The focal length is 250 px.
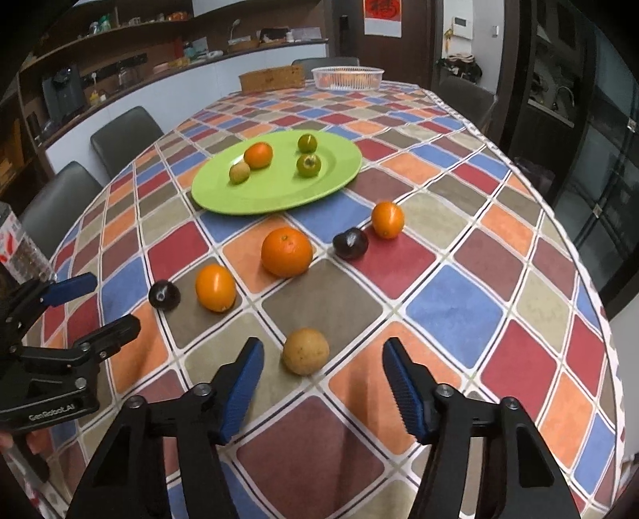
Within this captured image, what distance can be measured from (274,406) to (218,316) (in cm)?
8.3

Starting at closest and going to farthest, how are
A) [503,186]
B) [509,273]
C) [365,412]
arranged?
[365,412]
[509,273]
[503,186]

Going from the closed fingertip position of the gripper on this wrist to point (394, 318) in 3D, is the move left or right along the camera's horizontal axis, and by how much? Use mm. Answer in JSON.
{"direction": "right", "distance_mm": 50}

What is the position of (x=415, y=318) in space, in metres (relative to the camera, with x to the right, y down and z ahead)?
(0.067, 0.032, 0.170)

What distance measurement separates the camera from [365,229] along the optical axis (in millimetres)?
228

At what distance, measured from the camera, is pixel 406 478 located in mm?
104

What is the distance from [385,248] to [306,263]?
0.074 m

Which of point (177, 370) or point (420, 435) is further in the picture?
point (177, 370)

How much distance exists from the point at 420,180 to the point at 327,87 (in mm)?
692

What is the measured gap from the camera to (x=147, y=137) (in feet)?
2.695

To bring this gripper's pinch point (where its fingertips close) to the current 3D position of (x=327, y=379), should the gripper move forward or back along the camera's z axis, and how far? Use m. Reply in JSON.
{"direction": "forward", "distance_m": 0.019}

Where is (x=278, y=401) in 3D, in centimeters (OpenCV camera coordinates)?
(-2.8, 8.0, 14.0)

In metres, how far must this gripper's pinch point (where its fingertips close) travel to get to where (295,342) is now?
0.021

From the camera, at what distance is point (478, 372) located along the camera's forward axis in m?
0.140

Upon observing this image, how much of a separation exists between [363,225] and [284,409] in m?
0.174

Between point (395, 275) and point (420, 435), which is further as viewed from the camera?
point (395, 275)

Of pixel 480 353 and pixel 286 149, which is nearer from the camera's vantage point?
pixel 480 353

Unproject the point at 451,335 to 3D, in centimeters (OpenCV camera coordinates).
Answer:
(9.4, 4.4, 15.9)

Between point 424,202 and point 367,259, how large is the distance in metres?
0.113

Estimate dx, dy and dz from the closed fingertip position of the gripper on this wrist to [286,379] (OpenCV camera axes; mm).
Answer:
(-25, 31, 19)

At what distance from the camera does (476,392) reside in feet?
0.431

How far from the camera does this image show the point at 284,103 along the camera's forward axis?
1.883 feet

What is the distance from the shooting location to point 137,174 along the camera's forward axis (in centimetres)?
39.5

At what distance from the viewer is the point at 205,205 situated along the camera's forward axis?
0.777 ft

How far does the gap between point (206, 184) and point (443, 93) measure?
0.833 m

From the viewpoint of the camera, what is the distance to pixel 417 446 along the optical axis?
116 mm

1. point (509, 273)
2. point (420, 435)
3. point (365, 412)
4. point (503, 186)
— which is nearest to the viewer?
point (420, 435)
